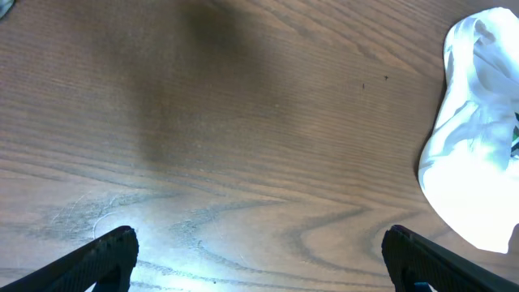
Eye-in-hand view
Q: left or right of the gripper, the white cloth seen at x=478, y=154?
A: right
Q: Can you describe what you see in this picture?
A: I see a mostly bare brown wooden surface with a crumpled white item at the right edge, a small part of a greyish object in the top left corner, and two dark gripper fingers at the bottom.
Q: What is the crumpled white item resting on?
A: It is resting on a brown wooden surface.
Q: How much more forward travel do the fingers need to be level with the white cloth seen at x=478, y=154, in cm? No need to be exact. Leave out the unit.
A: 26
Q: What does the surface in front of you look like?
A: It is a brown wooden surface with a visible dark grain.
